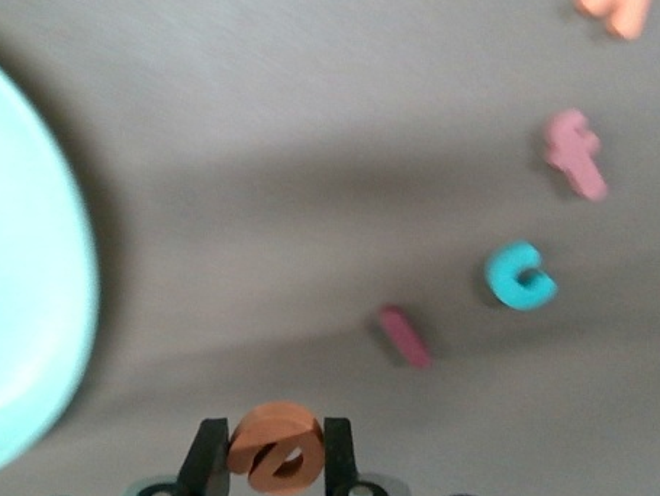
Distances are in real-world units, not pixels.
Q: From point [553, 290], how far is point [292, 395]? A rough figure will do. Don't use digits.
A: eleven centimetres
Q: ok so point [292, 395] and point [86, 113], which one is further away from the camera in this shot
A: point [292, 395]
Q: Which of these two is further from the camera: point [208, 347], point [168, 0]?
A: point [208, 347]
